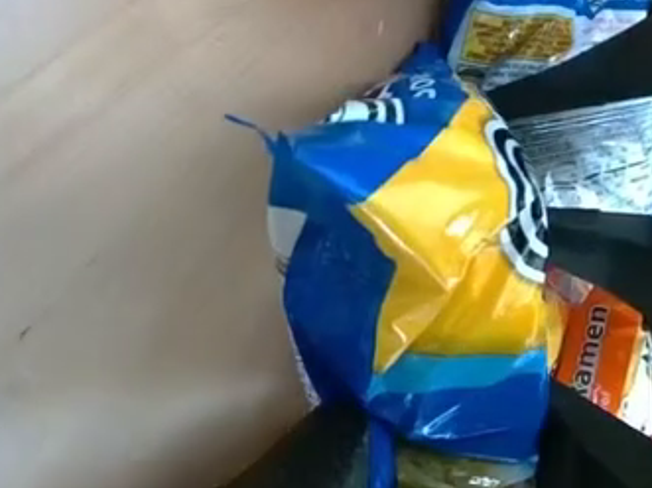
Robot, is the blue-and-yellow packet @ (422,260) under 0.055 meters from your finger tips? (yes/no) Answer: yes
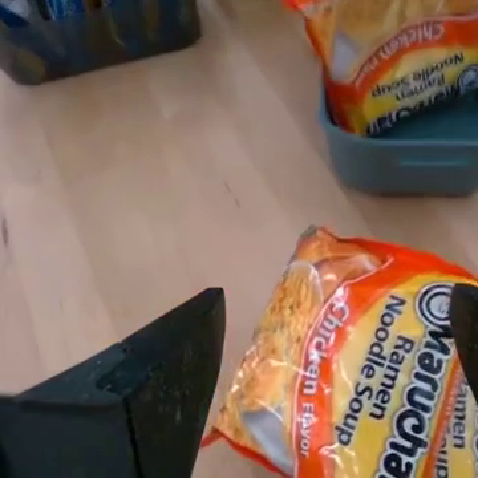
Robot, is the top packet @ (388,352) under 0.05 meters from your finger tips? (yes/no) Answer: no
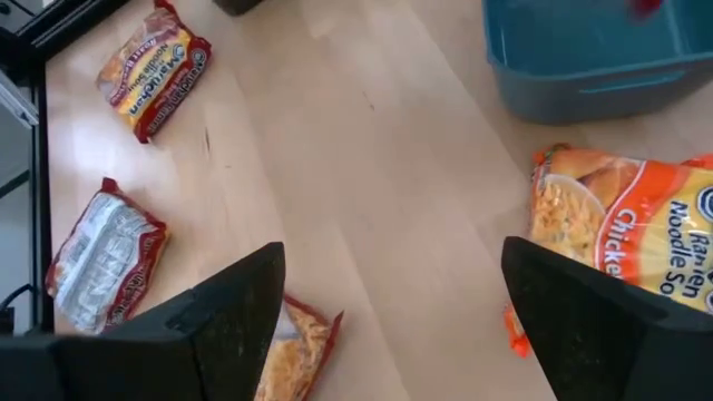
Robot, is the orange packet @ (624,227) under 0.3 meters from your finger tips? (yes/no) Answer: yes
